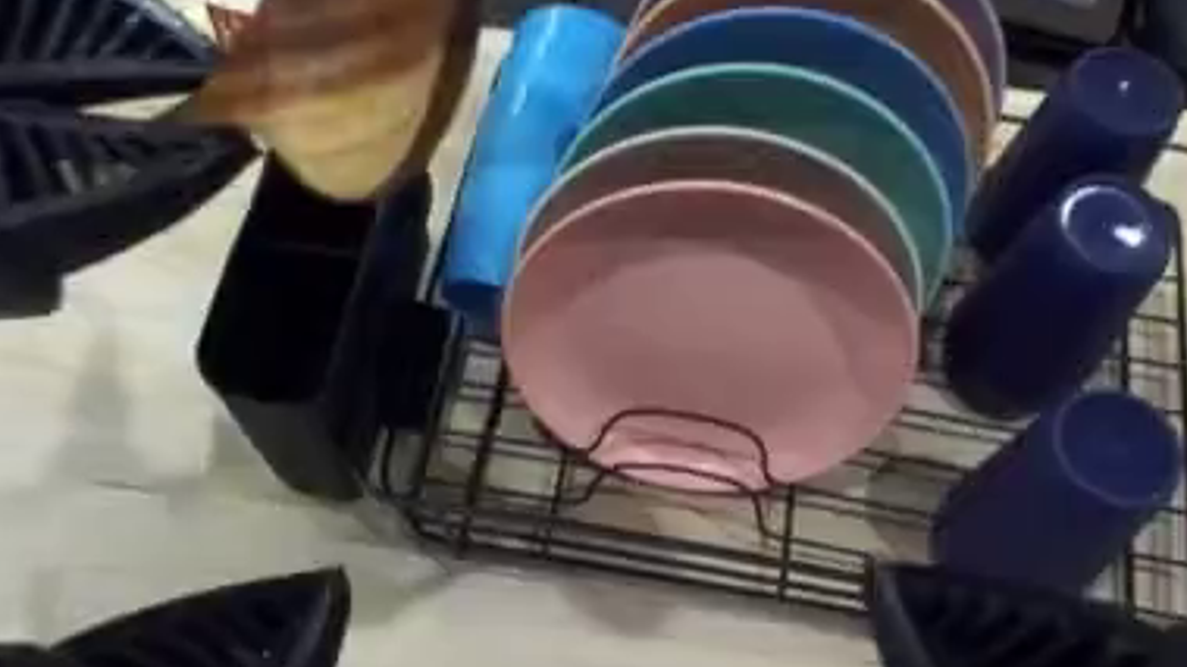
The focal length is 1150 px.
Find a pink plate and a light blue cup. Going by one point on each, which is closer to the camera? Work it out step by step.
Pink plate: pixel (712, 314), depth ≈ 49.0 cm
Light blue cup: pixel (565, 39), depth ≈ 55.3 cm
Compare the depths: 49.0 < 55.3
Answer: pink plate
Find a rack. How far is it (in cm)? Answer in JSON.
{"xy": [496, 493], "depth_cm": 55.1}
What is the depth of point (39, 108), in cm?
24.8
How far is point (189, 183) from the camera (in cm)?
25.3
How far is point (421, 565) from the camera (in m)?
0.535
